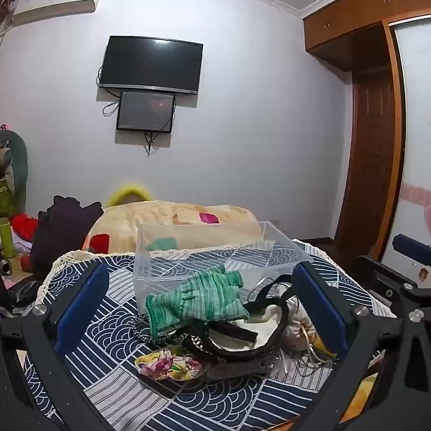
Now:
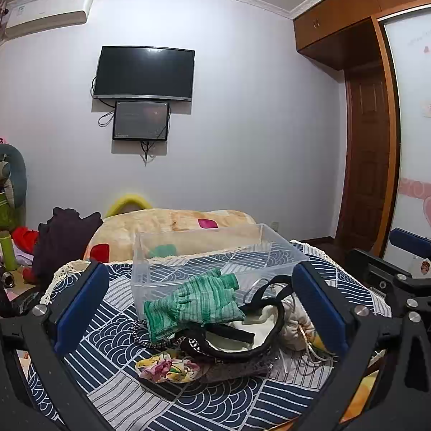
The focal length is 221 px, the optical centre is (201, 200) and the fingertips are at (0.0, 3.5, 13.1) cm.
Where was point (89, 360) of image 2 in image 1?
[87, 354]
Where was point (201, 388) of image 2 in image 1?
[201, 386]
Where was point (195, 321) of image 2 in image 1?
[198, 318]
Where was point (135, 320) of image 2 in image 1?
[135, 314]
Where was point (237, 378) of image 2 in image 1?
[237, 376]
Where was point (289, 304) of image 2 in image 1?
[293, 304]
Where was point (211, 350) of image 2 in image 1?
[213, 348]
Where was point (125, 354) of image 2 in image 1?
[124, 349]
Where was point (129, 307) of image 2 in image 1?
[129, 300]
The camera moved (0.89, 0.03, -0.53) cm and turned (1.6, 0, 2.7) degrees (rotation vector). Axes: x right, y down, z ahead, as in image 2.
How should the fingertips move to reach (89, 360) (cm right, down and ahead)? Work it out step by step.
In image 1: (87, 354)
Lens distortion: too large to triangulate
Estimated depth ≈ 19.0 cm
Right of the camera ≈ -13.5 cm
Down from the camera ≈ 19.4 cm
From the fingertips = (right, down, depth) − fingertips = (-13.5, 19.4, 19.0) − (0.0, 3.5, 13.1) = (-13.5, 15.9, 5.9) cm
Would the fingertips close on that exact spot? no
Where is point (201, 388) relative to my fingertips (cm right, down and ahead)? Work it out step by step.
In image 1: (201, 386)
Lens distortion: too large to triangulate
Estimated depth ≈ 17.0 cm
Right of the camera ≈ 0.1 cm
Down from the camera ≈ 19.7 cm
From the fingertips = (right, down, depth) − fingertips = (0.1, 19.7, 17.0) − (0.0, 3.5, 13.1) = (0.1, 16.2, 3.9) cm
Would the fingertips close on that exact spot? no
